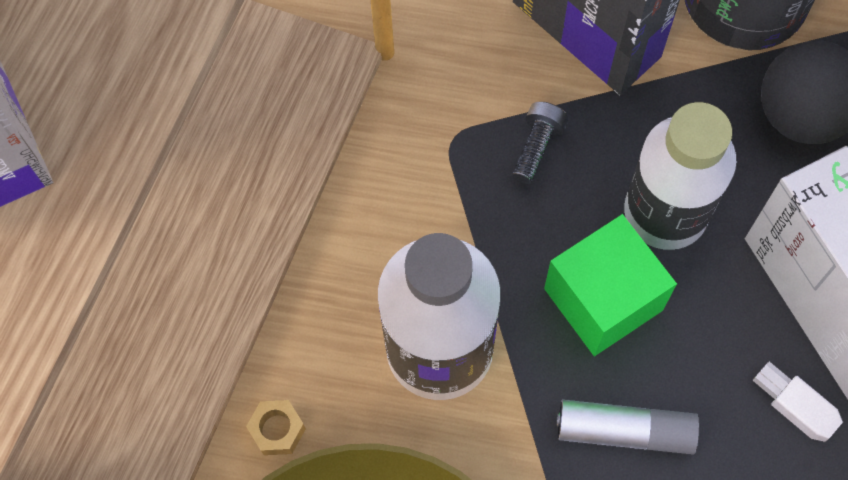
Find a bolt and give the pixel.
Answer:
(538, 139)

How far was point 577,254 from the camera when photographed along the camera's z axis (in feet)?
2.23

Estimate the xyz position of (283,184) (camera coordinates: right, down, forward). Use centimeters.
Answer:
(-7.8, -3.1, 73.7)

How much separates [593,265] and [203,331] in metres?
0.21

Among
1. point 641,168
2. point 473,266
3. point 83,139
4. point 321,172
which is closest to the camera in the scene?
point 83,139

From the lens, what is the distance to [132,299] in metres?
0.71

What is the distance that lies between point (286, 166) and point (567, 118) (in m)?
0.16

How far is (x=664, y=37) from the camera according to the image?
29.16 inches

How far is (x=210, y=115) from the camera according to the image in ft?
2.47

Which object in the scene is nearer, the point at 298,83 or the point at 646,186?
the point at 646,186

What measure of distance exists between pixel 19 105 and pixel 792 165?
44.1 cm

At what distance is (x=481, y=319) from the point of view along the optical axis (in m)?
0.61

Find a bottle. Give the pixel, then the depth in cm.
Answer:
[439,316], 59.9 cm

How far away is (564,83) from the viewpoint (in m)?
0.77

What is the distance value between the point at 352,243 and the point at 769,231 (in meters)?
0.22

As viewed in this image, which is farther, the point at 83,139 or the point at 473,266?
the point at 473,266

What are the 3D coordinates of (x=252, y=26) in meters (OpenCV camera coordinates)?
(-0.100, -0.124, 0.771)

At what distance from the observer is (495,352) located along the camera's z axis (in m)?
0.71

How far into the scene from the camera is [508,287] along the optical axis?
0.72 m
